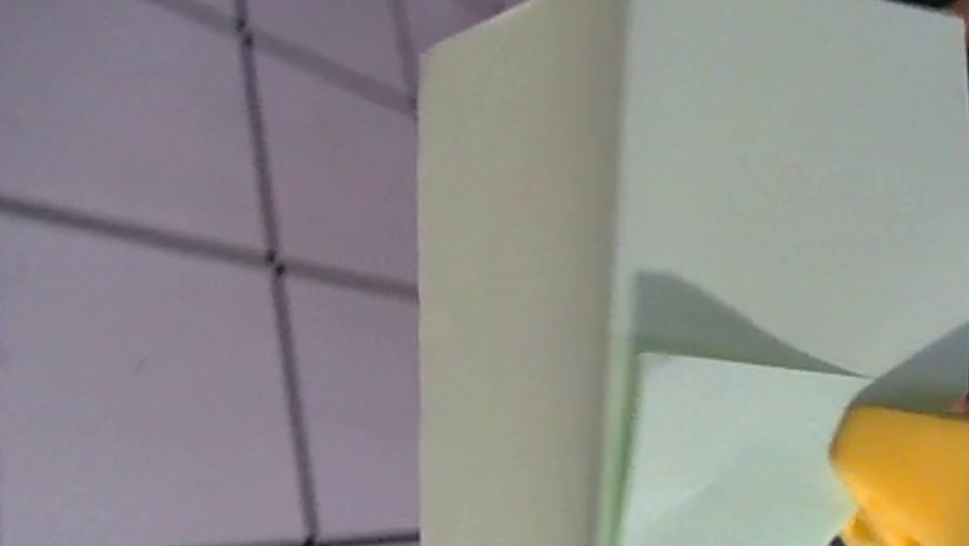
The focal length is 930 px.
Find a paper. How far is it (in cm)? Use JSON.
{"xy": [683, 264], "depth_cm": 19.9}
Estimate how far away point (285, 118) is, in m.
0.36
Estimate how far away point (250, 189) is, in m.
0.33
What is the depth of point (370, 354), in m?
0.35
